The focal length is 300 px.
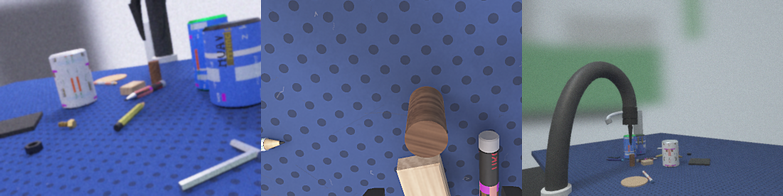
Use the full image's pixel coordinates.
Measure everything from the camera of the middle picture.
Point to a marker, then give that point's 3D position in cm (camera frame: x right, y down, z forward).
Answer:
(488, 181), at (7.5, 6.4, 22.3)

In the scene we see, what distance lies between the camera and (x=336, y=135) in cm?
23.8

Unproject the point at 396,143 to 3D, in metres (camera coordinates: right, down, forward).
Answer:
(0.004, 0.035, 0.235)

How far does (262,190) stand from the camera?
26.9 centimetres

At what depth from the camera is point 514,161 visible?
231mm

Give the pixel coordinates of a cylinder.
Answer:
[426,123]

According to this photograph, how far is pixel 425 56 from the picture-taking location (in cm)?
20.3

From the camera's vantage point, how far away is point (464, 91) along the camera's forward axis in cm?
21.1

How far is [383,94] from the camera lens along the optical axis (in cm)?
21.9

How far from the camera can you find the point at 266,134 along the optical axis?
0.24 meters

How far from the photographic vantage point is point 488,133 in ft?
0.71

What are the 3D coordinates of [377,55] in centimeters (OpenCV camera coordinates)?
(-0.9, -3.0, 20.7)

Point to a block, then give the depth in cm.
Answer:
(424, 185), 22.7 cm
